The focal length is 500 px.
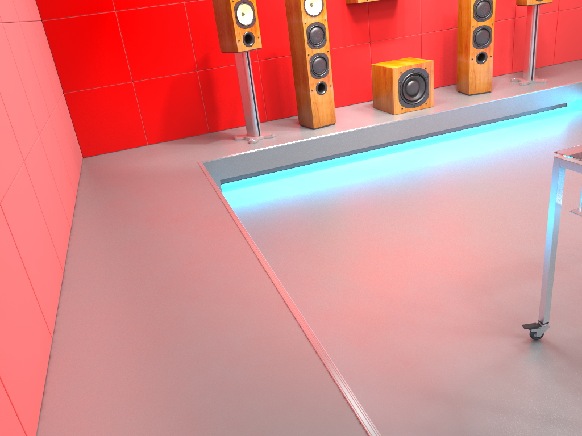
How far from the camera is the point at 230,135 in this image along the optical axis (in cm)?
400

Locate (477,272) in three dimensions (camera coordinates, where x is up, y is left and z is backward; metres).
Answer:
(-0.24, -0.82, -2.22)

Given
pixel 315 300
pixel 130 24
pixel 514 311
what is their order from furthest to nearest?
1. pixel 130 24
2. pixel 315 300
3. pixel 514 311

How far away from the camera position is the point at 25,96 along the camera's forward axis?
2273mm

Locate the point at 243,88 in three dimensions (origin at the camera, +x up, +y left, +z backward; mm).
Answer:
(943, 345, -3660)

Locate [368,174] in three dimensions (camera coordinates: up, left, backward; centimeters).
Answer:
(30, -54, -352)

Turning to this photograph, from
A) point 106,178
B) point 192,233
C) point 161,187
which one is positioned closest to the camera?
point 192,233

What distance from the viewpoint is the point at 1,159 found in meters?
1.63

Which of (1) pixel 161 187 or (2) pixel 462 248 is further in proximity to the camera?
(1) pixel 161 187

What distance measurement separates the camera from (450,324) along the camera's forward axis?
1.92 meters

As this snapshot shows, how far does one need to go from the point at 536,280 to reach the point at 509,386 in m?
0.67

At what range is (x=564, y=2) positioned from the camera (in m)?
4.81

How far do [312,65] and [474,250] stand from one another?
193cm

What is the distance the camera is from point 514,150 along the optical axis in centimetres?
362

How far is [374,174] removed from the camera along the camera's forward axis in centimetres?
351

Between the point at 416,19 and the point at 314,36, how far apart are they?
4.28 ft

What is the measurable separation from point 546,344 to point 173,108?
3169mm

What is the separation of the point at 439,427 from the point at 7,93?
1.93 m

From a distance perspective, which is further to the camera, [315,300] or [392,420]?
[315,300]

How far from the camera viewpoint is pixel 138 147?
157 inches

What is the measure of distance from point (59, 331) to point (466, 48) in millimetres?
3737

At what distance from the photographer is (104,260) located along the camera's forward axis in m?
2.22
